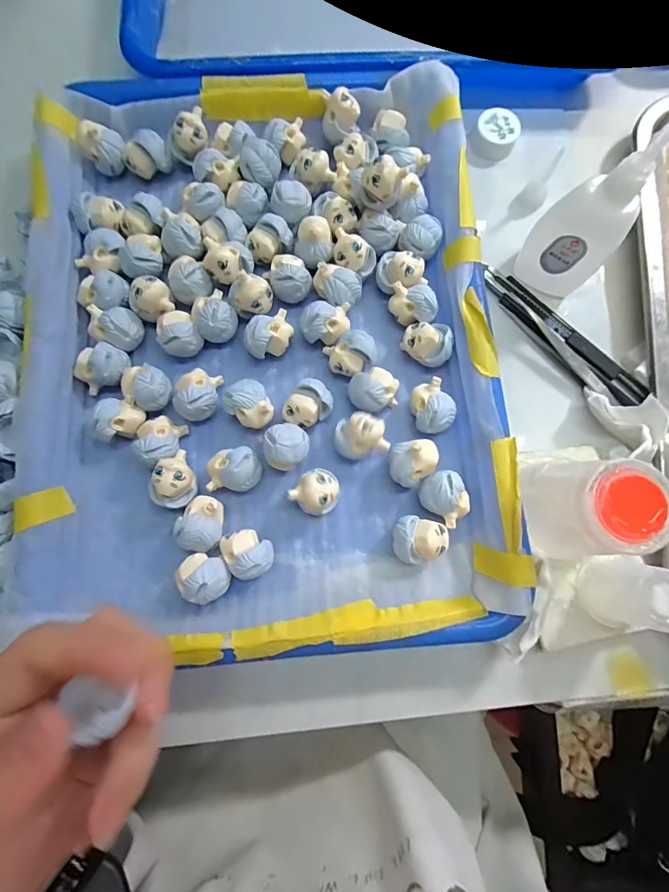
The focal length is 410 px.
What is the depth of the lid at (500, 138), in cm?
27.6
